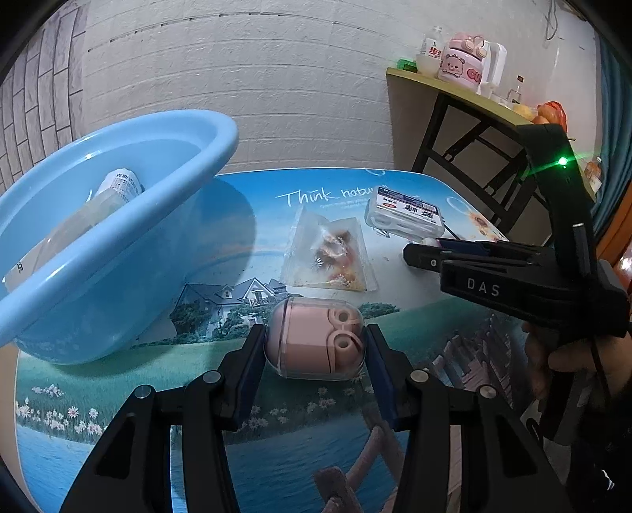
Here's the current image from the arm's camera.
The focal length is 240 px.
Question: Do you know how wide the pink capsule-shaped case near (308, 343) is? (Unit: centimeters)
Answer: 4.3 centimeters

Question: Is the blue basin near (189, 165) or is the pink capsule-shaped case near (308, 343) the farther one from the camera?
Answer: the pink capsule-shaped case

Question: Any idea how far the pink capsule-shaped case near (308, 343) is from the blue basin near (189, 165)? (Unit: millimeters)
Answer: 87 millimeters

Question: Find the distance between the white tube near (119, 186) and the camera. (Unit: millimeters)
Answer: 153 millimeters

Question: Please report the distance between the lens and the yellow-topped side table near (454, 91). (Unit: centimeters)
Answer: 36.9 centimeters

